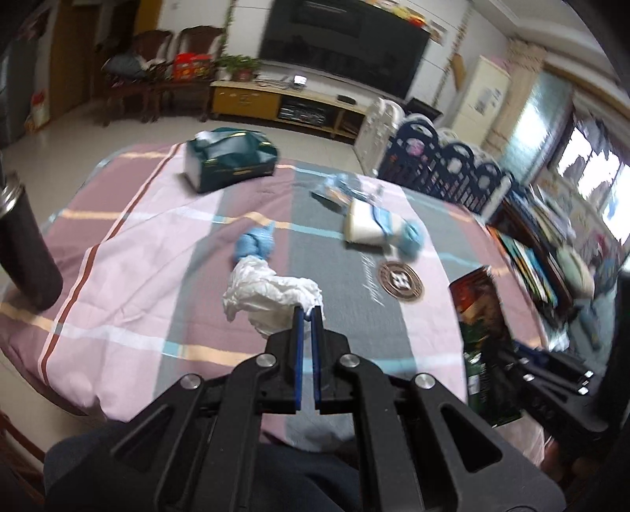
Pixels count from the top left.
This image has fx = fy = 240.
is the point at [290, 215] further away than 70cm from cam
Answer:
No.
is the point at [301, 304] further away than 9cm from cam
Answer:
Yes.
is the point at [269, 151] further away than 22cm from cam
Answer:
Yes.
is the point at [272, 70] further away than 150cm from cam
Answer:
Yes.
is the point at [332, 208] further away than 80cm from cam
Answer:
No.
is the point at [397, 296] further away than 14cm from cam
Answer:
Yes.
